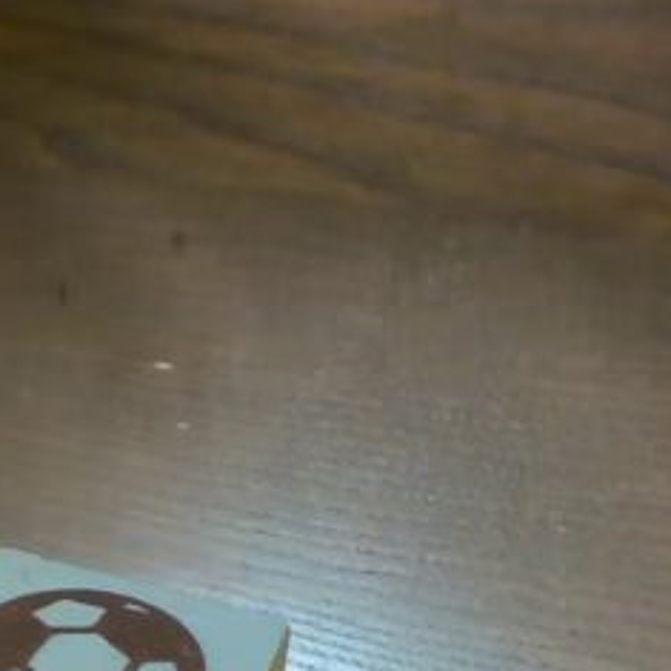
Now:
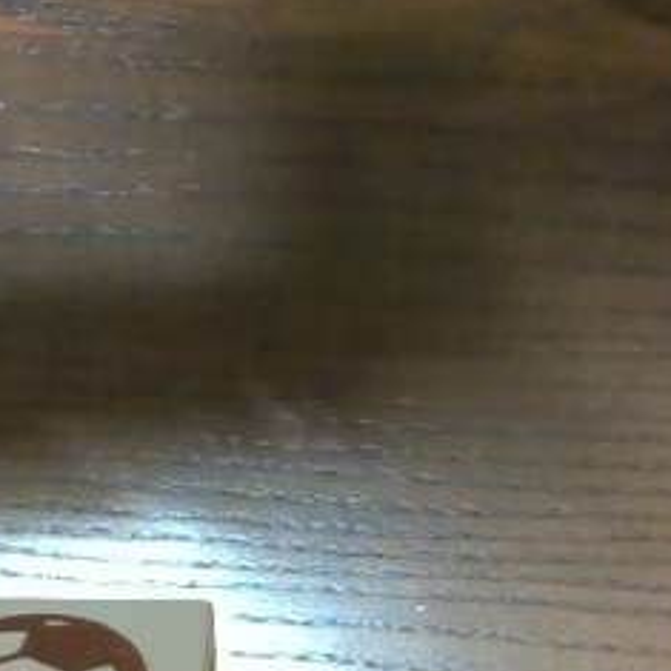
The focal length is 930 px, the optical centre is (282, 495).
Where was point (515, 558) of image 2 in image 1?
[619, 504]
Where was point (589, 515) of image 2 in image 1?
[667, 483]
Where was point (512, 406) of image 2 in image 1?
[624, 414]
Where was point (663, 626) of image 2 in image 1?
out of view
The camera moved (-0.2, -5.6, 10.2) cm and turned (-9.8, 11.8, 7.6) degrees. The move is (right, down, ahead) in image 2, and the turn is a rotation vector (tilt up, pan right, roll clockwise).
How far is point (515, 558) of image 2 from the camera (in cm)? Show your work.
In image 1: (619, 504)
Lens distortion: small
With the camera's turn undone = (619, 504) rotated by (9.8, -11.8, -7.6) degrees = (406, 316)
Disparity in y = 316 - 558 = -242 px
Pixels from centre = 316 - 495 = -179 px
Depth = (focal length * move down - pixels from centre * move ahead) / disparity = (930 * (-5.6) - (-179) * 10.2) / (-242) = (-5208 - (-1825.8)) / (-242) = -3382.2 / (-242) = 14.0 cm
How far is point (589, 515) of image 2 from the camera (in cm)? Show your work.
In image 1: (667, 483)
Lens distortion: small
With the camera's turn undone = (667, 483) rotated by (9.8, -11.8, -7.6) degrees = (448, 291)
Disparity in y = 291 - 515 = -224 px
Pixels from centre = 291 - 495 = -204 px
Depth = (focal length * move down - pixels from centre * move ahead) / disparity = (930 * (-5.6) - (-204) * 10.2) / (-224) = (-5208 - (-2080.8)) / (-224) = -3127.2 / (-224) = 14.0 cm
